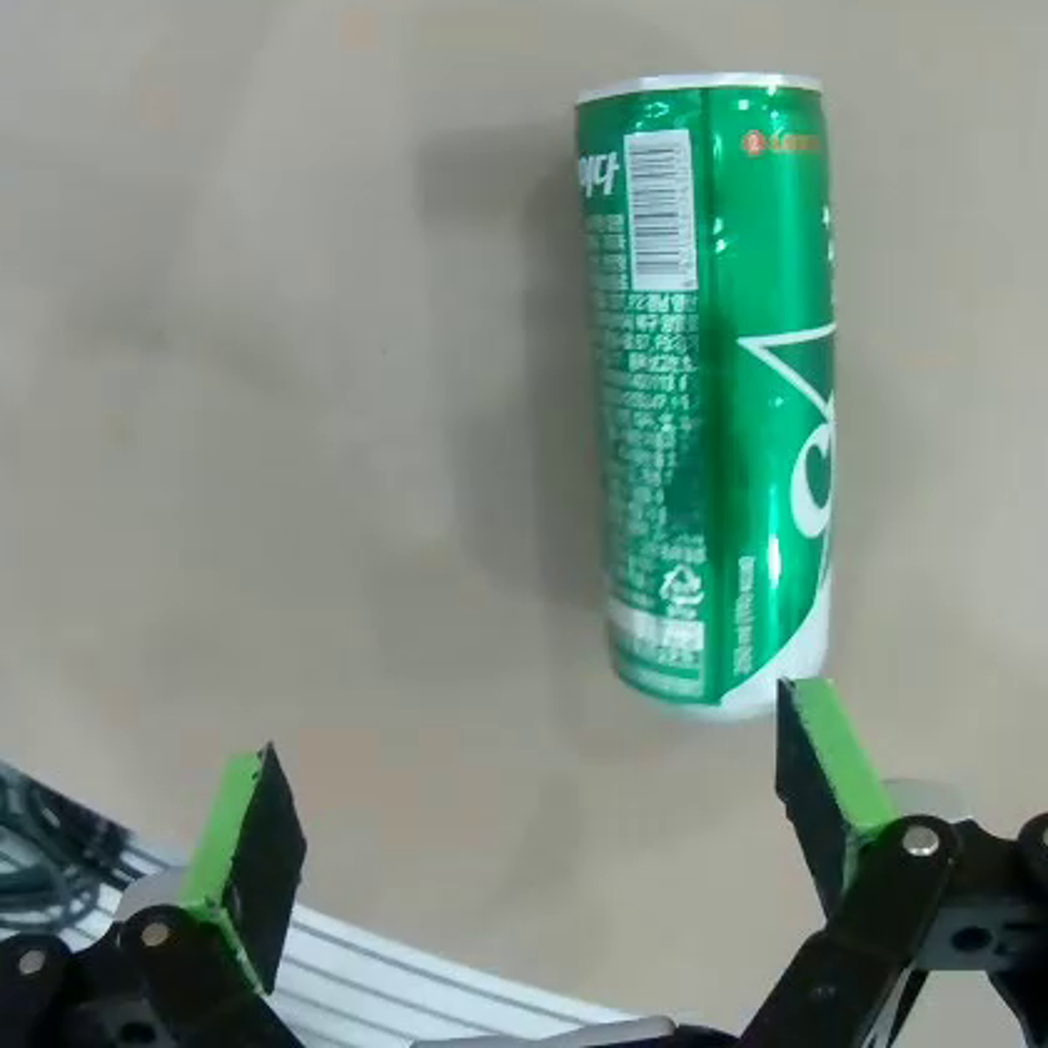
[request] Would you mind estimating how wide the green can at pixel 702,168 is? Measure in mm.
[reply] 49 mm
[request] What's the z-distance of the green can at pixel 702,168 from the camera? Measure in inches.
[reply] 6.4 in
